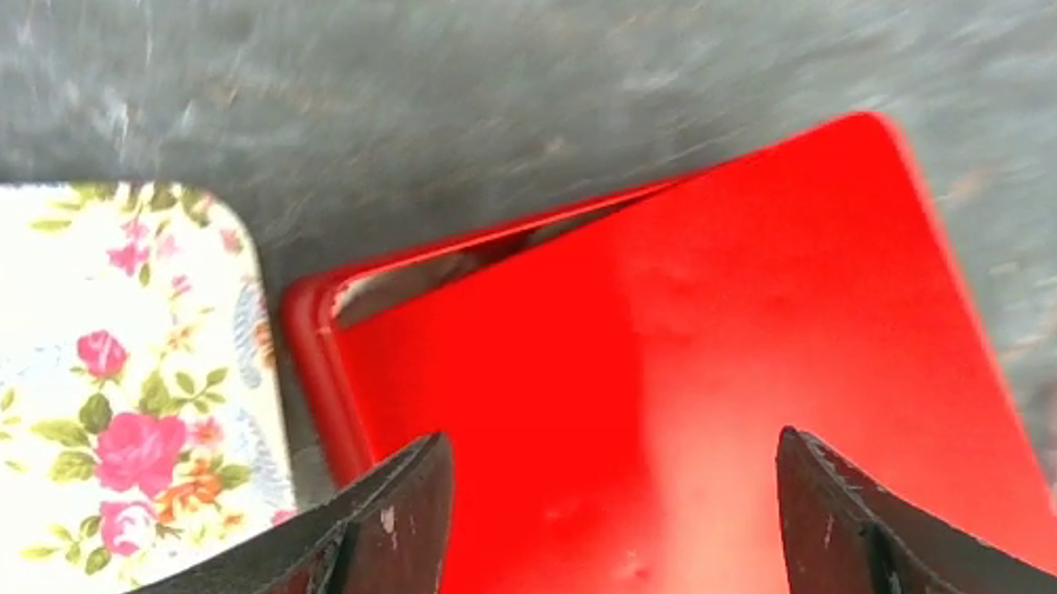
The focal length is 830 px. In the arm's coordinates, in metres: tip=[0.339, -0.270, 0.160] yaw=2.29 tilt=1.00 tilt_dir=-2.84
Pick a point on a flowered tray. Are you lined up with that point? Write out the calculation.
Flowered tray: pixel (112, 447)
Where the gripper would land, going straight down: (441, 419)
Gap right in the picture ≈ -0.079 m
Gap up in the picture ≈ -0.009 m
Picture right, in the arm's axes = (cos(yaw), sin(yaw)) = (cos(2.29), sin(2.29)) = (-0.659, 0.752)
Picture up, in the arm's axes = (-sin(yaw), cos(yaw)) = (-0.752, -0.659)
Move = gap right × picture right + gap up × picture up = -0.079 × (-0.659, 0.752) + (-0.009) × (-0.752, -0.659) = (0.059, -0.053) m
New position = tip + move = (0.339, -0.270) + (0.059, -0.053) = (0.398, -0.323) m
Length of the move = √(0.059² + (-0.053)²) = 0.079 m
Lined up (within 0.02 m)? 0.079 ≥ 0.02, so no
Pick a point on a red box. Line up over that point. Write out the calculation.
Red box: pixel (613, 373)
Where the gripper would land, going straight down: (441, 419)
Gap right in the picture ≈ 0.050 m
Gap up in the picture ≈ 0.011 m
Picture right, in the arm's axes = (cos(yaw), sin(yaw)) = (cos(2.29), sin(2.29)) = (-0.659, 0.752)
Picture up, in the arm's axes = (-sin(yaw), cos(yaw)) = (-0.752, -0.659)
Move = gap right × picture right + gap up × picture up = 0.050 × (-0.659, 0.752) + 0.011 × (-0.752, -0.659) = (-0.041, 0.030) m
New position = tip + move = (0.339, -0.270) + (-0.041, 0.030) = (0.298, -0.240) m
Length of the move = √((-0.041)² + 0.030²) = 0.051 m
Lined up before moving (within 0.02 m)? 0.051 ≥ 0.02, so no
